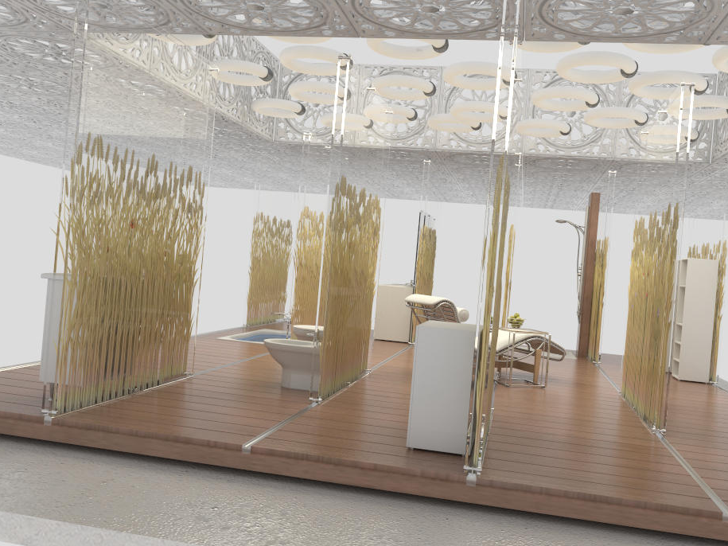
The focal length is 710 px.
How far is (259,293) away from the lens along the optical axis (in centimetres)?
1081

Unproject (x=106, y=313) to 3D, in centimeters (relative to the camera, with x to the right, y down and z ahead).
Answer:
(-168, 26, 464)

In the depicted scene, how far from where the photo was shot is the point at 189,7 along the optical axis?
507 cm

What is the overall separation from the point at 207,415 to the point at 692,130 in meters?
7.01

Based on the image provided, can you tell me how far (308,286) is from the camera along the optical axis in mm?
8963

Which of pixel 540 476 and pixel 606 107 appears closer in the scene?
pixel 540 476

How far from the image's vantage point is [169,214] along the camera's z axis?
535 centimetres

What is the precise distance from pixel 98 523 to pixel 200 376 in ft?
9.69

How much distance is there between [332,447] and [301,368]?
1.80m

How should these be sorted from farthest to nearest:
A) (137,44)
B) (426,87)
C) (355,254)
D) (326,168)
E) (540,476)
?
(326,168)
(426,87)
(355,254)
(137,44)
(540,476)

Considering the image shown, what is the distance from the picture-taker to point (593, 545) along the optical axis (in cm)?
330

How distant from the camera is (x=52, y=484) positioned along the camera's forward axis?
357 cm

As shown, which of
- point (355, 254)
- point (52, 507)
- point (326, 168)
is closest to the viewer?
point (52, 507)

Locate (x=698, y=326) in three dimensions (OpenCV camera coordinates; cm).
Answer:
(398, 64, 832)

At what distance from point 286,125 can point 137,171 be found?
19.7 feet

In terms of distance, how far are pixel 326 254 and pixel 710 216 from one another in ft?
19.3

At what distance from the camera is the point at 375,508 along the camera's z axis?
3.57 metres

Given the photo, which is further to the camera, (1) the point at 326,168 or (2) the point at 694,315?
(1) the point at 326,168

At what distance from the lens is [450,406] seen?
4081 mm

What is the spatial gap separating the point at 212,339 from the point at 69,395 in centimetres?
436

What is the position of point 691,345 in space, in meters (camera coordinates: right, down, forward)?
(3.91, 0.86, 8.33)

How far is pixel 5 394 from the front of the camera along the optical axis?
4.76 m

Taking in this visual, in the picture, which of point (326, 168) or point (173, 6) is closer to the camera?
point (173, 6)
